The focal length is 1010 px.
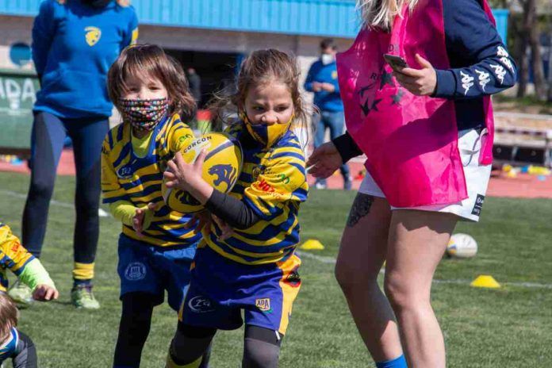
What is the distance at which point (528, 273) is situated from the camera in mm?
8867

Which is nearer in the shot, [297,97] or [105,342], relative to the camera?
[297,97]

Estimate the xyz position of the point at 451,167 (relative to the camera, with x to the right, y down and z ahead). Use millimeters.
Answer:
(662, -61, 3791)

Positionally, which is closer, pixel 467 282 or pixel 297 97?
pixel 297 97

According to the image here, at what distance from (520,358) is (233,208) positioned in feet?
8.46

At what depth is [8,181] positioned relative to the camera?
1628cm

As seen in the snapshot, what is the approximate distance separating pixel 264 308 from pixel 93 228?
277cm

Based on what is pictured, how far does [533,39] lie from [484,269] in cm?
3915

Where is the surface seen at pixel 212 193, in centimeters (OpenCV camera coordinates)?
(-24, 4, 373)

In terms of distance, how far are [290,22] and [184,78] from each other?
2414cm

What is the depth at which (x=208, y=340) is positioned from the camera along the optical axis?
4.20m

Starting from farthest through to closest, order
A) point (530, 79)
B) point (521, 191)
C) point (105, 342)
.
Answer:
1. point (530, 79)
2. point (521, 191)
3. point (105, 342)

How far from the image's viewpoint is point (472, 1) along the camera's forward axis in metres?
3.75

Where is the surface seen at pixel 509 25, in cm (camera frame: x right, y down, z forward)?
(1210, -820, 5209)

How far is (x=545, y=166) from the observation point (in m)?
24.7

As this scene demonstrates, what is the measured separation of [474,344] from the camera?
5965 mm

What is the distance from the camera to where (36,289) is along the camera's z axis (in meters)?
3.94

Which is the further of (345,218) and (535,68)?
(535,68)

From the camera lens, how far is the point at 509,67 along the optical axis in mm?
3734

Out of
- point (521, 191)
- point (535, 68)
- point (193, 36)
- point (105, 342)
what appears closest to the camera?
point (105, 342)

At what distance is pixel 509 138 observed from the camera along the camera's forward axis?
91.0 ft

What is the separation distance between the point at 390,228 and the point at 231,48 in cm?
2550

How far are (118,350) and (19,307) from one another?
2.29 metres
